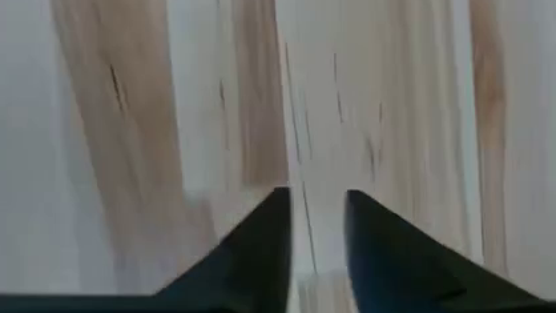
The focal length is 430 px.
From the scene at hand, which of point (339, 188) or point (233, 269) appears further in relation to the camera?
point (339, 188)

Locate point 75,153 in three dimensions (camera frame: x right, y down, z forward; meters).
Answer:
(-0.080, -0.001, 0.171)

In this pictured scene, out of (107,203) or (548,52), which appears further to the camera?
(548,52)

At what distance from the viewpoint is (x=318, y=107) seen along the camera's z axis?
0.183 meters

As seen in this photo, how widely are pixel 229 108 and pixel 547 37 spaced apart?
0.497 ft

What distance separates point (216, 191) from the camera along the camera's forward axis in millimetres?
180

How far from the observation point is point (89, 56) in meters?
0.169

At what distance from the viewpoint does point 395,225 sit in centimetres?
8.5

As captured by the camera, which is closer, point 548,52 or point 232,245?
point 232,245

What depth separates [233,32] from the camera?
176 mm

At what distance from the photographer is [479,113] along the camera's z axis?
0.194 m

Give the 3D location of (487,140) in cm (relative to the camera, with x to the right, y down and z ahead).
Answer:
(9.6, -0.7, 19.5)

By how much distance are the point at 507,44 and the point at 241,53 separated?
4.81 inches

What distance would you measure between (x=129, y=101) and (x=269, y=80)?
57 millimetres

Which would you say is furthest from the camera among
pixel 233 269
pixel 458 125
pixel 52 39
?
pixel 458 125

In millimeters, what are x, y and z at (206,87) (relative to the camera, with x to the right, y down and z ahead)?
(-29, -28, 176)

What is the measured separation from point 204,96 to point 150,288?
81 mm

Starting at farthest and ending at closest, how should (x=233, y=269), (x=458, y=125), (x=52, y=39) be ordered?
1. (x=458, y=125)
2. (x=52, y=39)
3. (x=233, y=269)

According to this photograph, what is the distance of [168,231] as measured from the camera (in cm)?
17.8

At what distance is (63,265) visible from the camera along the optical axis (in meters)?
0.173

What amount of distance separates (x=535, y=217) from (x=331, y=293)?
0.339 feet

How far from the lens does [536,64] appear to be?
0.196 metres

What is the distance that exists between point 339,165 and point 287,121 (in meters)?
0.029
